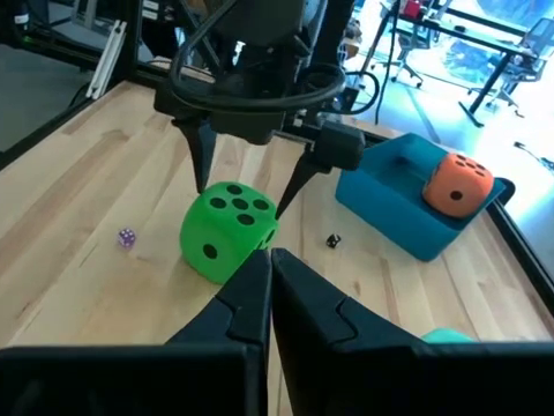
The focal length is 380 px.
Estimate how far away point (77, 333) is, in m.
0.313
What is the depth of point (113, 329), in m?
0.324
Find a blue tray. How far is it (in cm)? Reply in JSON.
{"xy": [380, 188], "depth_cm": 51.4}
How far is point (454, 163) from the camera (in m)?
0.596
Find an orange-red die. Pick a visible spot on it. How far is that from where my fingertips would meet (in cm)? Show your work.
Where the fingertips would meet: at (277, 269), depth ≈ 10.9 cm
Orange-red die: at (457, 190), depth ≈ 59.6 cm
Forward = object depth - fingertip depth = 59.6 - 10.9 = 48.7 cm
Right of the fingertips ≈ 33.6 cm
Down from the fingertips ≈ -4.2 cm
Straight-line distance = √(forward² + right² + down²) = √(48.7² + 33.6² + (-4.2)²) = 59.3 cm
